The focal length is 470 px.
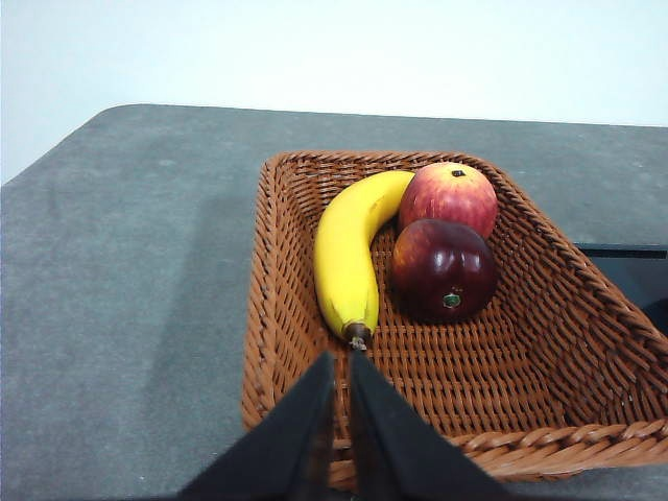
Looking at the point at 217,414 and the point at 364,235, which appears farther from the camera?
the point at 364,235

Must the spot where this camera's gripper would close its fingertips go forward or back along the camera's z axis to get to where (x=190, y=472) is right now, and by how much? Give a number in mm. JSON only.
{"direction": "forward", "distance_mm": 95}

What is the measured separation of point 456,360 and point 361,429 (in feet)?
0.624

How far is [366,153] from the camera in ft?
1.327

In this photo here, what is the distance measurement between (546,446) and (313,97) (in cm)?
61.0

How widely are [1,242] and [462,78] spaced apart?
599 mm

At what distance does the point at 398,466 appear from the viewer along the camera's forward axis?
2.86 inches

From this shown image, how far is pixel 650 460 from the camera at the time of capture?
0.558 feet

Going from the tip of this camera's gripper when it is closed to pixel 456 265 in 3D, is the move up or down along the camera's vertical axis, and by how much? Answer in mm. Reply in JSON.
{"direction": "up", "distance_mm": 21}

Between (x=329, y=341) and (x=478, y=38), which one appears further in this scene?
(x=478, y=38)

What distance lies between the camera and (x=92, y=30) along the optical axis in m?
0.624

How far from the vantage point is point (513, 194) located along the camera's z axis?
1.154ft

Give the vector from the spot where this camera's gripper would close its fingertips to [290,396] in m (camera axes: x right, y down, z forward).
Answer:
(-0.011, 0.000, -0.027)

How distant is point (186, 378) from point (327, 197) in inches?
7.66

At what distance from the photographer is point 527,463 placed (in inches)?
6.60

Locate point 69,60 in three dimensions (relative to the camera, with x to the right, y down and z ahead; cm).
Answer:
(-36.7, -25.7, 64.1)

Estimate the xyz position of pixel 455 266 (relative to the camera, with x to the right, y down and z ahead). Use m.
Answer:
(0.066, 0.009, 0.274)

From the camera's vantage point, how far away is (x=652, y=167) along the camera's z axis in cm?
58.9

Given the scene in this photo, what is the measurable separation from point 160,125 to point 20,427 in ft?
1.509

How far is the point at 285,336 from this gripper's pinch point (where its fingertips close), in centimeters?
11.0

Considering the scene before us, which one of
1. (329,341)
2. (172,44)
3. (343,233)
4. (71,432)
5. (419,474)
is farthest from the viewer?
(172,44)

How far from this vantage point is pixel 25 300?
1.020ft

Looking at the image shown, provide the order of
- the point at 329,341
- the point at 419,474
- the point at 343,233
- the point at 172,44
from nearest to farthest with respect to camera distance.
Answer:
the point at 419,474
the point at 329,341
the point at 343,233
the point at 172,44

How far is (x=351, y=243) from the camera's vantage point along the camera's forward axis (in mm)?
302

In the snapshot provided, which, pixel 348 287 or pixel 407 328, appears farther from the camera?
pixel 407 328

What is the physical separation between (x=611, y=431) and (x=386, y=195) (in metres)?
0.228

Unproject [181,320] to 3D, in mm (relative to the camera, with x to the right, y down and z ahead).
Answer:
(-103, 45, 303)
